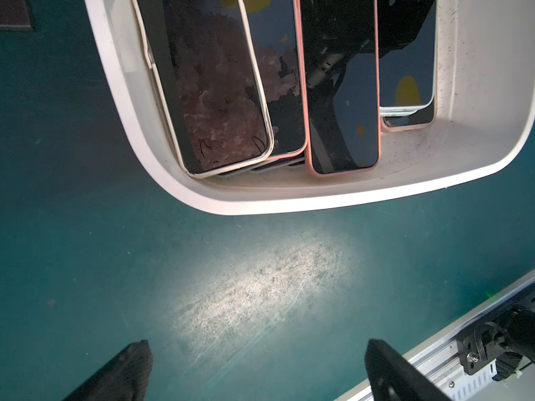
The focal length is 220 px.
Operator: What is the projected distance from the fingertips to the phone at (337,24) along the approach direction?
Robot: 17.2 centimetres
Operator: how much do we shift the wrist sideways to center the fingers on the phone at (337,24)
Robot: right by 6.6 centimetres
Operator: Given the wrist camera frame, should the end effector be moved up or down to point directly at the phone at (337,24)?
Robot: up
